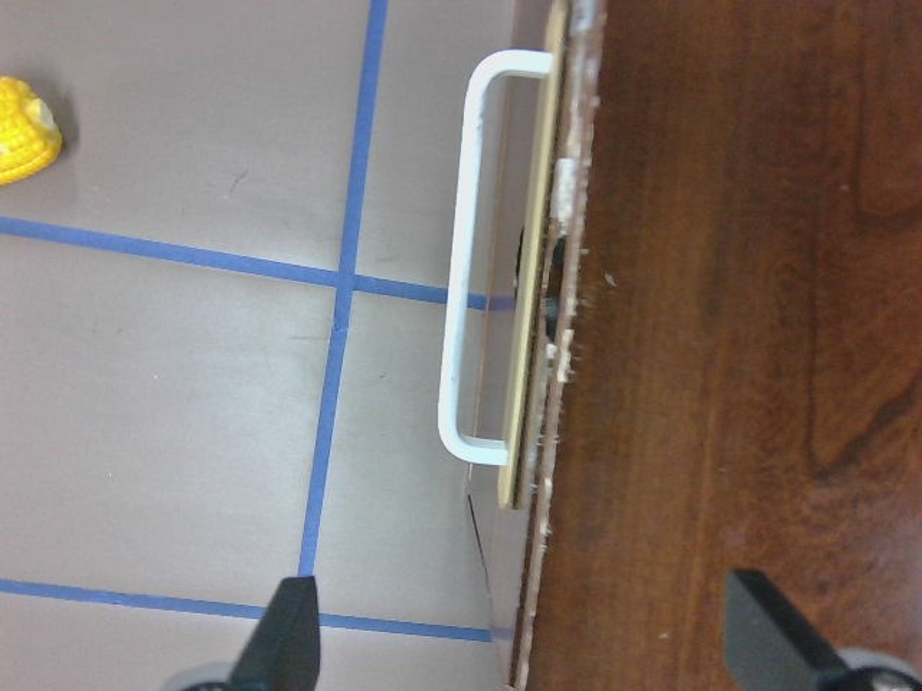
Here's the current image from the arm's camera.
In its own frame, the gripper should go toward the corn by 24.5cm to the left and 14.7cm up.
Depth-wise, along the approach, the white handle lies in front of the fingers by 11.0cm.
The remaining forward travel before the fingers are even with the corn is 20.9cm.
